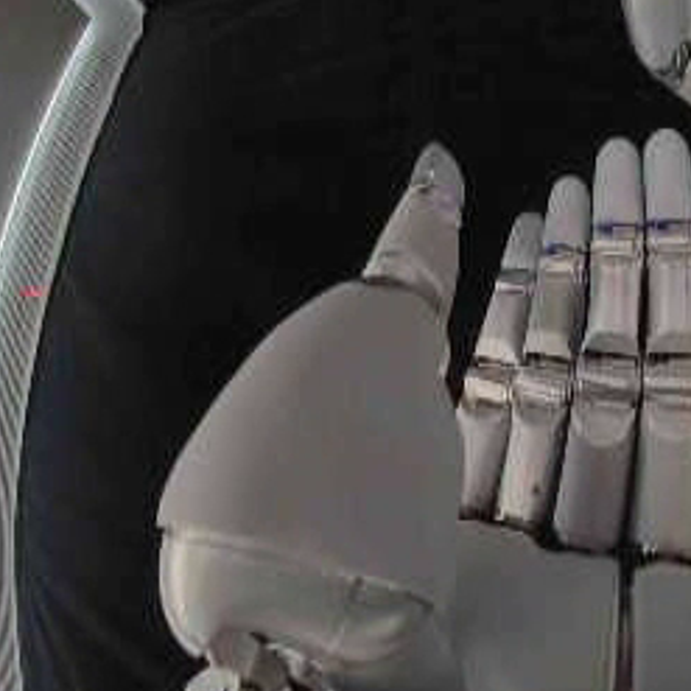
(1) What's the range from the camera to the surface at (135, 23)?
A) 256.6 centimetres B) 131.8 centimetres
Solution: B) 131.8 centimetres
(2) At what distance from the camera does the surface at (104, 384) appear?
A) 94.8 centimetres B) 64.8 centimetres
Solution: A) 94.8 centimetres
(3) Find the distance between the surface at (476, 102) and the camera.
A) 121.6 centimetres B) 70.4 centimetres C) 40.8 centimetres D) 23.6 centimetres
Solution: B) 70.4 centimetres
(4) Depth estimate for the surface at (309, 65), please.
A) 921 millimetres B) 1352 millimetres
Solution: A) 921 millimetres
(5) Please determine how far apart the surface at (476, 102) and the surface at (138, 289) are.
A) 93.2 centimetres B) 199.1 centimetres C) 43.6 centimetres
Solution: A) 93.2 centimetres
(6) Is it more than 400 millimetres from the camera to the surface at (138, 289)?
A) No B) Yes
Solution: B) Yes
